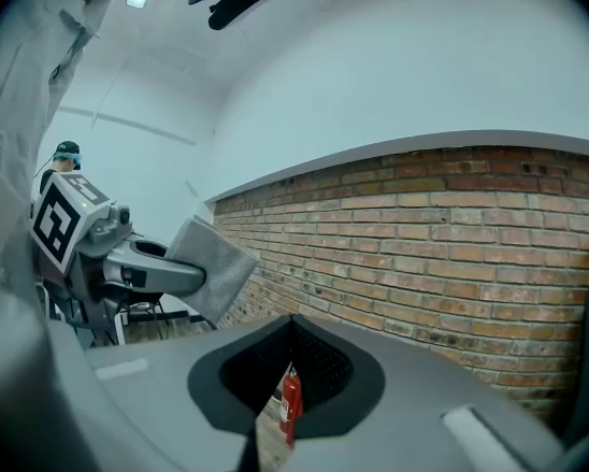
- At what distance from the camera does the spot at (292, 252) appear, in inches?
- Approximately 35.0in
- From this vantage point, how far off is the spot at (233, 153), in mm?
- Approximately 1269mm
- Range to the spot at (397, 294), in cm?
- Approximately 51.8cm
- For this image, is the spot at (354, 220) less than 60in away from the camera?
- Yep
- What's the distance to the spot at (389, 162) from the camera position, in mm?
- Approximately 585mm
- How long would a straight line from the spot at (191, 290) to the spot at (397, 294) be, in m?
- Approximately 0.627m
